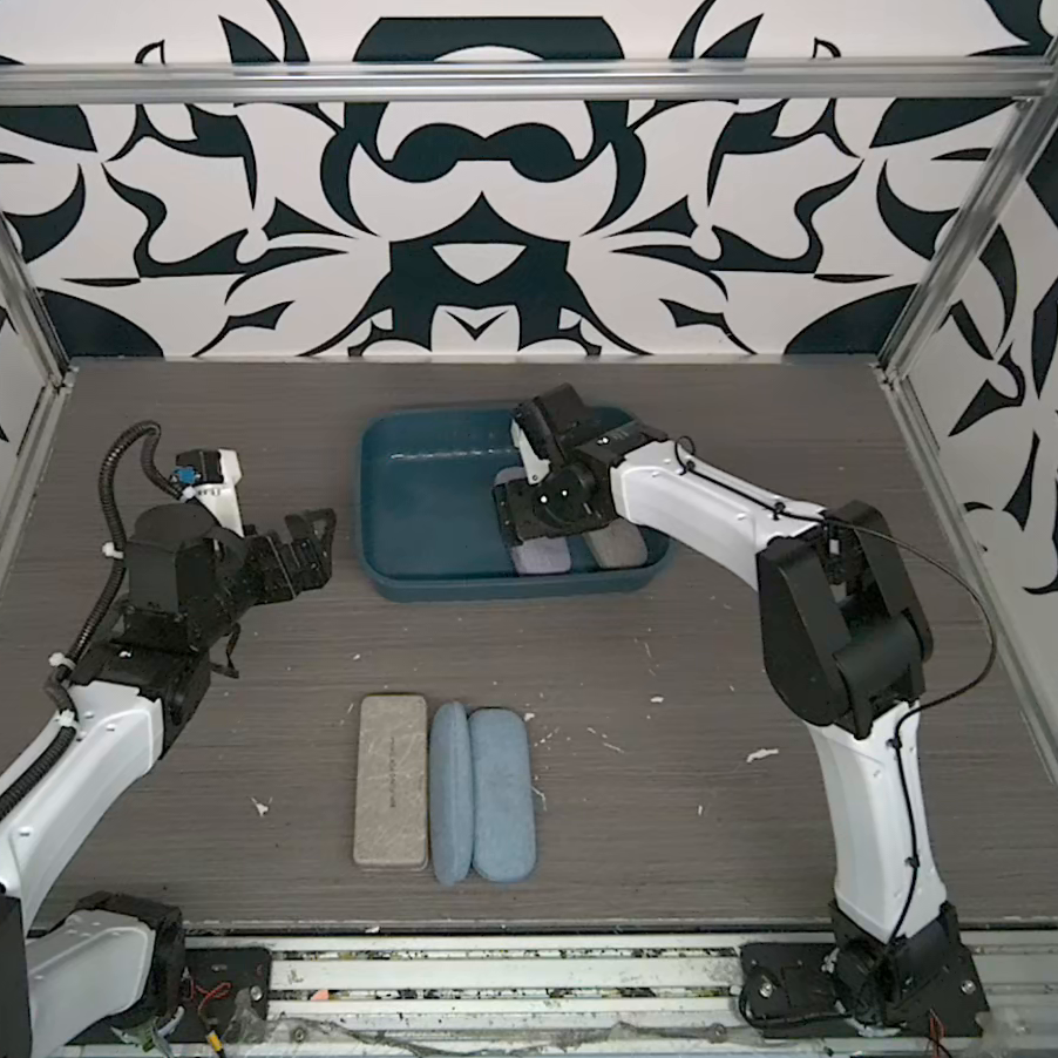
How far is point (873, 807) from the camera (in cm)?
60.9
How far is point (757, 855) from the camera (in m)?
0.837
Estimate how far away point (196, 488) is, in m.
0.739
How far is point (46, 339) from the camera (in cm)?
120.5
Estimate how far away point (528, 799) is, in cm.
83.5
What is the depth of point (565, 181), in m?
1.069
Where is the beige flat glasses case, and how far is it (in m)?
(391, 781), 0.839 m
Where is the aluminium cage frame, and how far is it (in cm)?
(648, 72), 97.3 cm
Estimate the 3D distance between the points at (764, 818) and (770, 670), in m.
0.331
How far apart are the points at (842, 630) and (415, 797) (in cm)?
43.6
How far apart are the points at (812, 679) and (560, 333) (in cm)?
74.4
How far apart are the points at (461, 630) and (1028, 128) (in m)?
0.834
